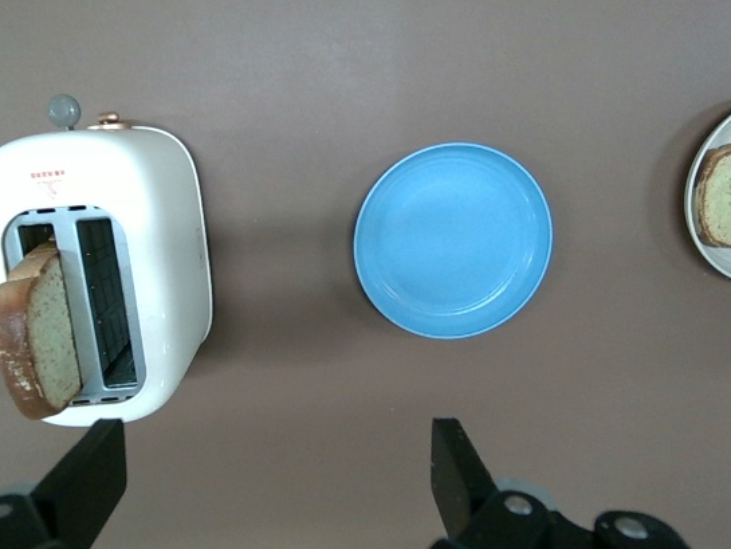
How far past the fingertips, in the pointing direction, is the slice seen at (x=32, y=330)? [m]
0.157 meters.

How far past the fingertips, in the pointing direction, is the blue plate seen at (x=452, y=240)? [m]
0.372 meters.

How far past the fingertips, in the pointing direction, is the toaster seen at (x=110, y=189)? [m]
0.202 meters.

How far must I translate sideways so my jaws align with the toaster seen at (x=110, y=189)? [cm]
13.0 centimeters left.

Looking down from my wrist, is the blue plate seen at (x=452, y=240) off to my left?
No.

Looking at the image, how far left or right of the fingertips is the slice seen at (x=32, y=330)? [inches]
6.5 inches left.

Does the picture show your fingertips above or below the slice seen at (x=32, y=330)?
Below.

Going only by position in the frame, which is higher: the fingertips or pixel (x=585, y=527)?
The fingertips.

